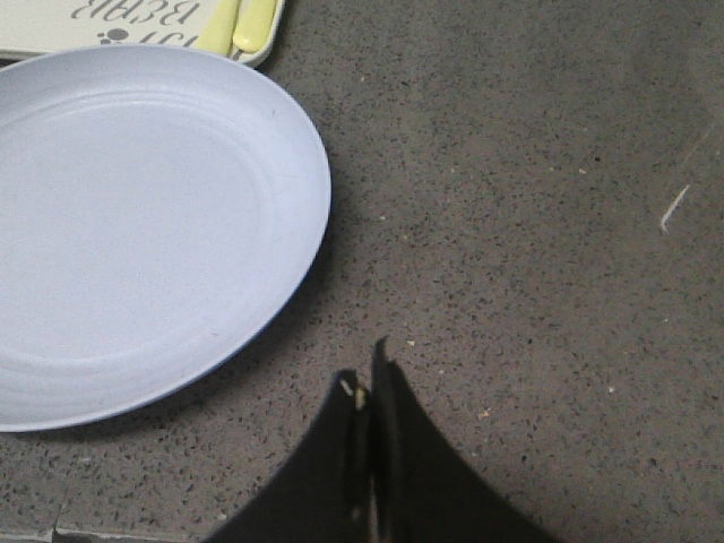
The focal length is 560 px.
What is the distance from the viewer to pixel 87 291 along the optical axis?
10.45 inches

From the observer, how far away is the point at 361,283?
272 millimetres

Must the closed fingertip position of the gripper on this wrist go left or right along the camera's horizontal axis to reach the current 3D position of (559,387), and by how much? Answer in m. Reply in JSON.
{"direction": "right", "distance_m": 0.085}

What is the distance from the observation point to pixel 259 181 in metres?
0.300

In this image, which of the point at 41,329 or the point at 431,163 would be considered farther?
the point at 431,163

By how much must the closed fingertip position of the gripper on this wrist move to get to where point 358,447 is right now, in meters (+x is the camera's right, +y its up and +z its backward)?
(-0.003, 0.003, 0.032)

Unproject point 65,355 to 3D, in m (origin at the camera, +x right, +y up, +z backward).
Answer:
(-0.129, -0.043, -0.247)

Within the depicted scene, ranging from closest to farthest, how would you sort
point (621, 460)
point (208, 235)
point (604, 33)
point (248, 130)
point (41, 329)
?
point (621, 460) → point (41, 329) → point (208, 235) → point (248, 130) → point (604, 33)

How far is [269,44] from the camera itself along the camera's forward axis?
355mm

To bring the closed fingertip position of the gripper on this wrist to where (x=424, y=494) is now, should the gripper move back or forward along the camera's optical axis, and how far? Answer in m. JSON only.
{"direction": "back", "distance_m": 0.046}

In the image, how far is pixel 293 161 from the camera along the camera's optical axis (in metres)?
0.295

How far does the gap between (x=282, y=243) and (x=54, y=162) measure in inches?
5.64

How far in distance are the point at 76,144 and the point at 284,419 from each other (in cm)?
20.2

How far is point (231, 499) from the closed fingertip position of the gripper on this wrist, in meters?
0.127

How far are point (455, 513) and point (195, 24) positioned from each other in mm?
390

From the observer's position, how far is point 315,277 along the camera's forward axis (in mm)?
274

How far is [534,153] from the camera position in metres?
0.325

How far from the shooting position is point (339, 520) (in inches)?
2.56

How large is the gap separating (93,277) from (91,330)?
0.094 feet

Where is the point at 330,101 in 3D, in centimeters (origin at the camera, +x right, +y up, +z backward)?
(-1.7, 9.8, -34.7)

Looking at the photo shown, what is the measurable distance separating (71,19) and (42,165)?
140 millimetres

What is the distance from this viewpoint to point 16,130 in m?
0.320

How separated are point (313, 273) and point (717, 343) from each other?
7.52 inches

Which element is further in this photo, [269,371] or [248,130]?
[248,130]

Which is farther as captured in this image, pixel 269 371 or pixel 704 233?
pixel 704 233

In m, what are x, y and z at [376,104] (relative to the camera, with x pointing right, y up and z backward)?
(0.011, 0.095, -0.346)

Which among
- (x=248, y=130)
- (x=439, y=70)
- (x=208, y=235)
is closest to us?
(x=208, y=235)
